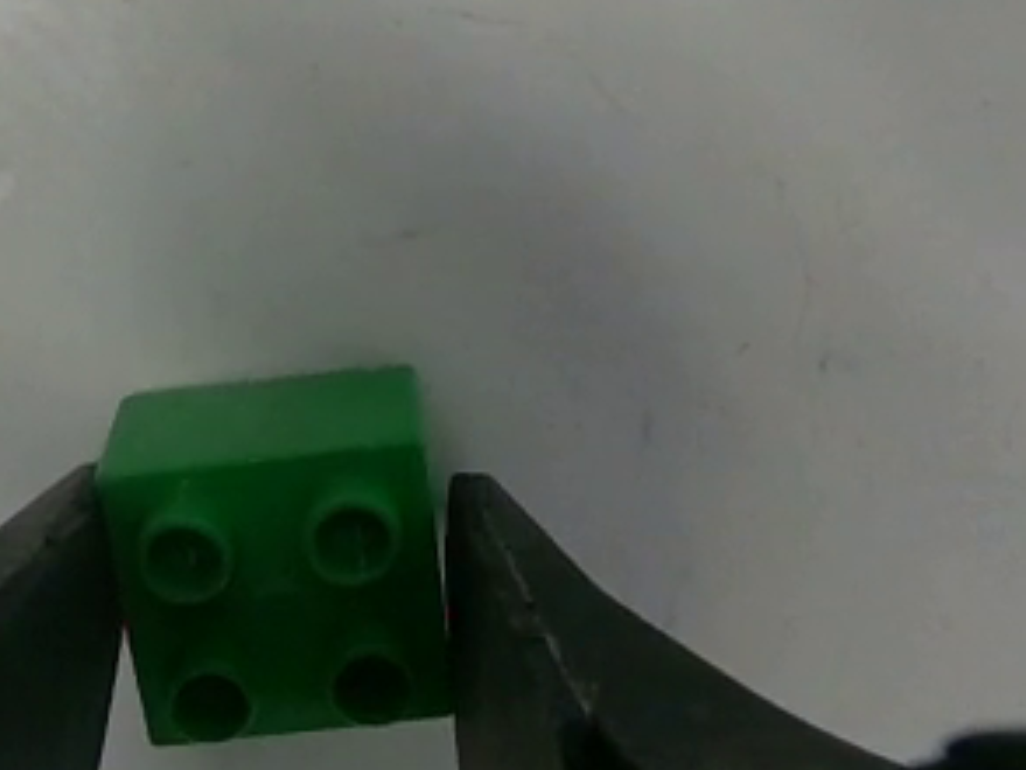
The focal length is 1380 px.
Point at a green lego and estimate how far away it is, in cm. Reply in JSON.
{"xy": [271, 505], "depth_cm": 13.2}
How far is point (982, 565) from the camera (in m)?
0.156
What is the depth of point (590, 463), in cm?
15.2
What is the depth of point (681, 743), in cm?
7.6
